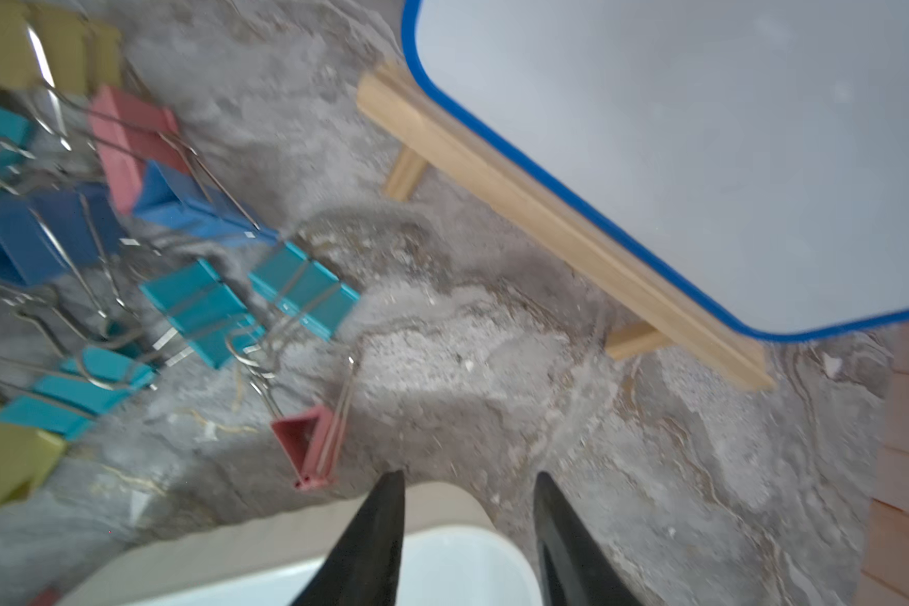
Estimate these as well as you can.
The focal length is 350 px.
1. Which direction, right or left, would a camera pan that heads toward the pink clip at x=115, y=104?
Left.
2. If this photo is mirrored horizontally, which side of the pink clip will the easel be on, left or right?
Left.
